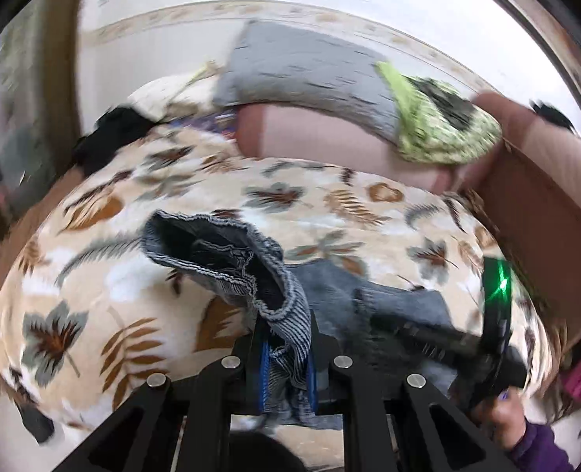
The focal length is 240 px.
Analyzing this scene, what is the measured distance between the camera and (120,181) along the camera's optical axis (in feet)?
1.431

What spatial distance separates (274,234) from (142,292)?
24.6 cm

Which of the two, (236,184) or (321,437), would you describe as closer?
(321,437)

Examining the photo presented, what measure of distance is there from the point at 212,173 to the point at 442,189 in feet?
2.659

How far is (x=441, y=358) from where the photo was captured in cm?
14.4

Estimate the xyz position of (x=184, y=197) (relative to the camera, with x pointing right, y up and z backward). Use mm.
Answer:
(-221, 83, -466)

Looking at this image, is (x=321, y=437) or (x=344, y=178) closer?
(x=321, y=437)

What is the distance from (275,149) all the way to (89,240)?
572mm

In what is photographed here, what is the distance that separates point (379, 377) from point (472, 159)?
0.961m

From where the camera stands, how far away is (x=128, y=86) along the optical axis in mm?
756

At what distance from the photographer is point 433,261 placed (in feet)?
1.523

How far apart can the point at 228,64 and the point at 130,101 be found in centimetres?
35.3

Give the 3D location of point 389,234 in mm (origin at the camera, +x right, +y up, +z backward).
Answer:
(221, 6, -506)

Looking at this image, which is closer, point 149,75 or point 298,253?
point 298,253

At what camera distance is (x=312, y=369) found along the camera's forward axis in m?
0.073

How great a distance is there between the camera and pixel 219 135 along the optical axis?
0.685m

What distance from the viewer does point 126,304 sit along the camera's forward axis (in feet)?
0.856

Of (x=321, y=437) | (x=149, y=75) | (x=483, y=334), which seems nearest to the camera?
(x=483, y=334)

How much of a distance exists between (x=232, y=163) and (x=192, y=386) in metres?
0.643

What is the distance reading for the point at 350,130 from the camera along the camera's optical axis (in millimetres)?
697

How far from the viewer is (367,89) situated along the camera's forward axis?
61.6 centimetres

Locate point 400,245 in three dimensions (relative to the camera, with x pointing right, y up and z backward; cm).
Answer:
(23.9, -1.6, -48.6)

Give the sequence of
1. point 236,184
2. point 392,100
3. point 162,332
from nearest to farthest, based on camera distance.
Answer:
point 162,332 < point 236,184 < point 392,100
